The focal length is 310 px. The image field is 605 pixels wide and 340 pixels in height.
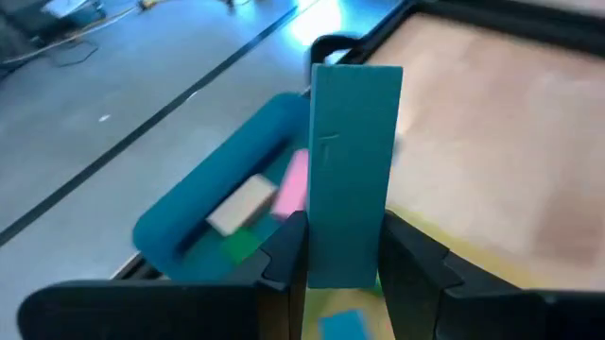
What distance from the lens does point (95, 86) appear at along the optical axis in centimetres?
189.3

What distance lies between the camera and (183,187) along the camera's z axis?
0.240 meters

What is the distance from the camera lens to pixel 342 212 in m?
0.093

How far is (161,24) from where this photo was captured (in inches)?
90.45

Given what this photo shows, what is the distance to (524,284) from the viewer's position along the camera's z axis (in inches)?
9.17

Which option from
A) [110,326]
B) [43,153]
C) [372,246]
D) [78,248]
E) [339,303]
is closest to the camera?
[110,326]

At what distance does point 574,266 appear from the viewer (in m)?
0.237

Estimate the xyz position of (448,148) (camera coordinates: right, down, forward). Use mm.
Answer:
(148, -26, 316)

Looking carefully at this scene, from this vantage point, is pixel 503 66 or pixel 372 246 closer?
pixel 372 246

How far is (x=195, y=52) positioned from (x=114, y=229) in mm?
1289

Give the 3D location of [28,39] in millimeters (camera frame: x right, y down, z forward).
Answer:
(-1976, -962, 2168)

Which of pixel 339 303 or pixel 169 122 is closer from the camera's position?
pixel 339 303

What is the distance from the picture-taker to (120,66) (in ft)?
6.563

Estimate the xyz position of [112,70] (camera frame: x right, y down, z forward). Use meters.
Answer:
(-1.267, -0.678, 1.986)

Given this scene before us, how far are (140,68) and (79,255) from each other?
1.272 m

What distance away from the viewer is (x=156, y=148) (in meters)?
1.527

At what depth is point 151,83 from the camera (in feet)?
6.098

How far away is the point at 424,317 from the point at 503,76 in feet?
1.329

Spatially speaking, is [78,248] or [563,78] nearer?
[563,78]

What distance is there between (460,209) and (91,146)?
5.961ft

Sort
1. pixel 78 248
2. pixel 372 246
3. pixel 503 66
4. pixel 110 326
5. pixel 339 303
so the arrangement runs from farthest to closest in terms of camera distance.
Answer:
pixel 78 248 > pixel 503 66 > pixel 339 303 > pixel 372 246 > pixel 110 326

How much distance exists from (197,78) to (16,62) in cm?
136.9

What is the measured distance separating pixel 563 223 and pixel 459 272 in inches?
10.71
